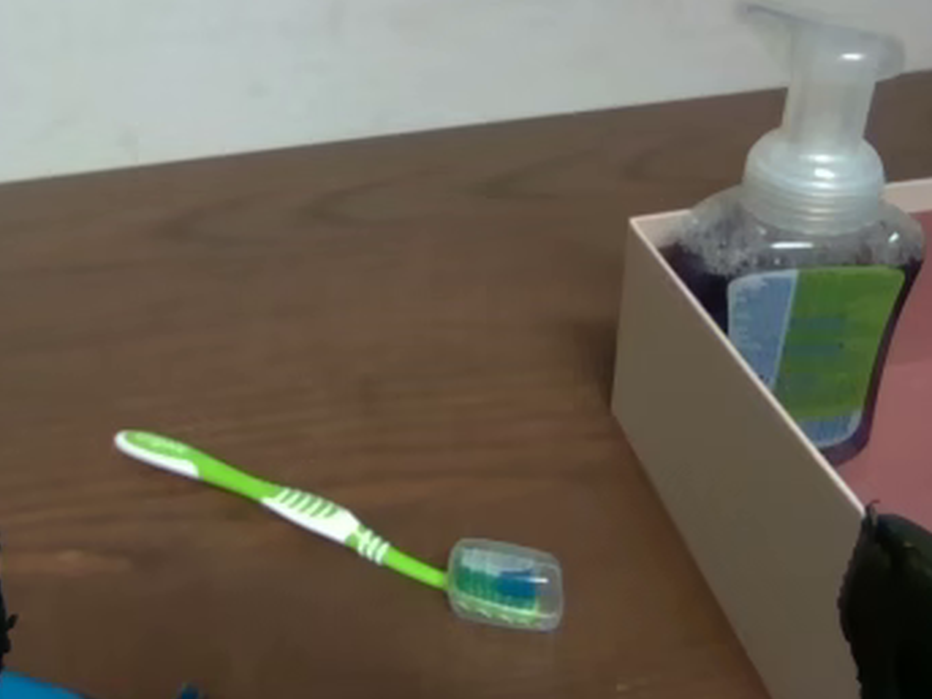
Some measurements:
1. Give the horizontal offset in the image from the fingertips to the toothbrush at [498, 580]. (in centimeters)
3.0 cm right
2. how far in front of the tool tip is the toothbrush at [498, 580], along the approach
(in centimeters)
13.4 cm
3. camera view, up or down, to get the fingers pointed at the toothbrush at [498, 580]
Down
